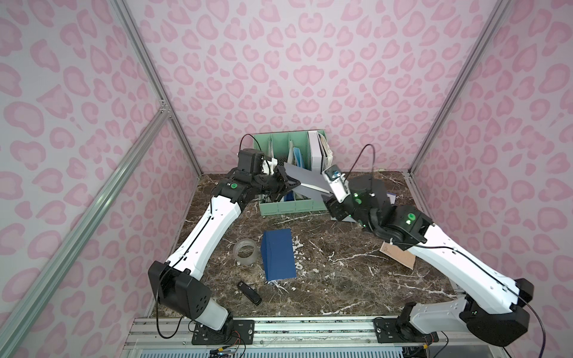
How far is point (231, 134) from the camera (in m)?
1.09
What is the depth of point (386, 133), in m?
1.09
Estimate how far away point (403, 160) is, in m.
1.23
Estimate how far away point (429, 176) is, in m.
1.15
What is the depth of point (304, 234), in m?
0.99
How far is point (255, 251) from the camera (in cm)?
89.2
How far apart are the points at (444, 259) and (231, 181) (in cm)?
48.1
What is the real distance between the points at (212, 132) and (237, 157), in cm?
17.6
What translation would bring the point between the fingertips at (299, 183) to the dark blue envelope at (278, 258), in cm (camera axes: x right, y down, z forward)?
-8.2, 30.5, 18.2
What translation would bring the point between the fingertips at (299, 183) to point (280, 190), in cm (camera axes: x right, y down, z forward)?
-5.8, 2.4, -6.6
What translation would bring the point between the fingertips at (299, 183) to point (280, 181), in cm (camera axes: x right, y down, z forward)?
-5.9, -0.2, -8.4
